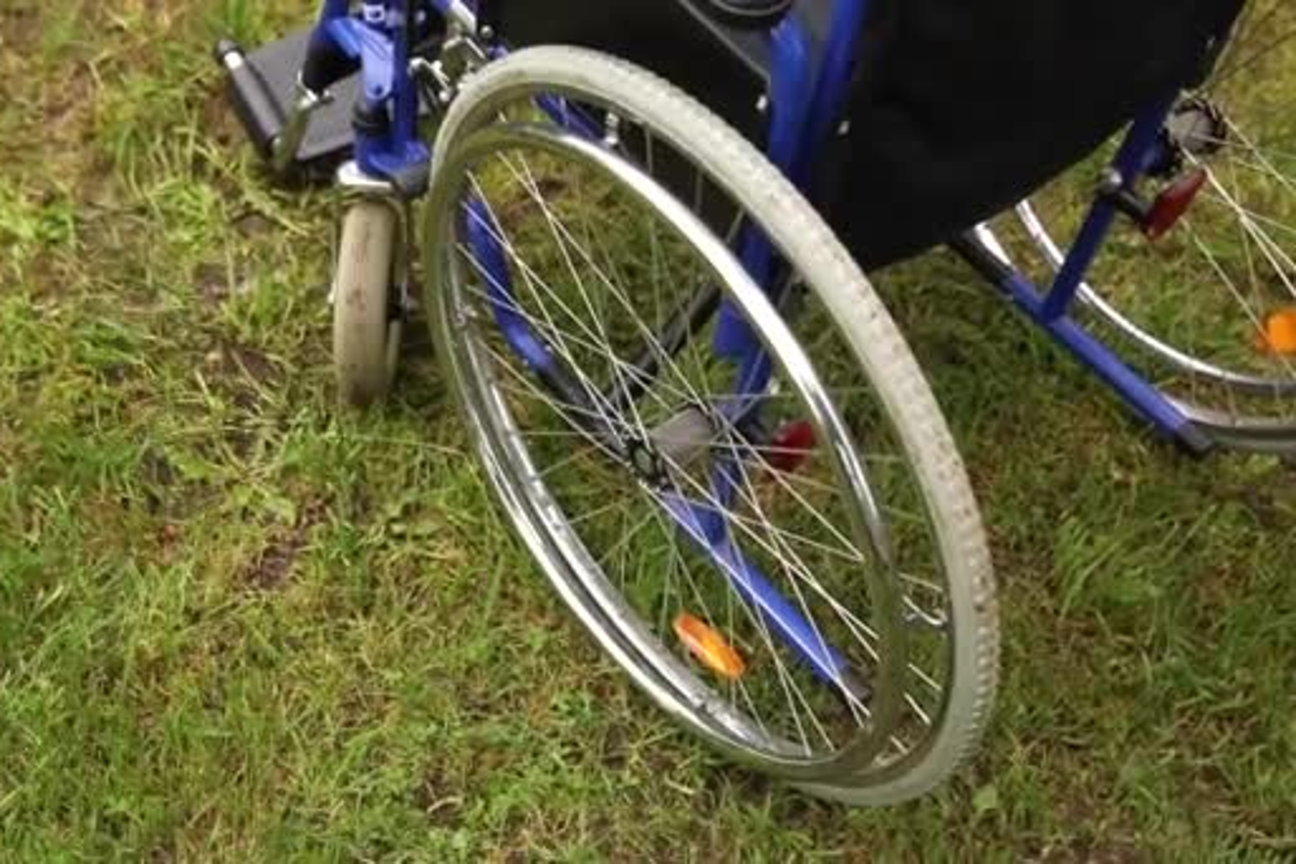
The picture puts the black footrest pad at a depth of 2.55 meters.
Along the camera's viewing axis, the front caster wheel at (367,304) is 2.31 meters out.
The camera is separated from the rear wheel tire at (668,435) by 2.07 meters.
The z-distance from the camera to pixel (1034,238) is 2.45 meters.
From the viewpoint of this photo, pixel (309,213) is 2.57 meters away.
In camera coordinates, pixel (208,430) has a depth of 2.42 meters.
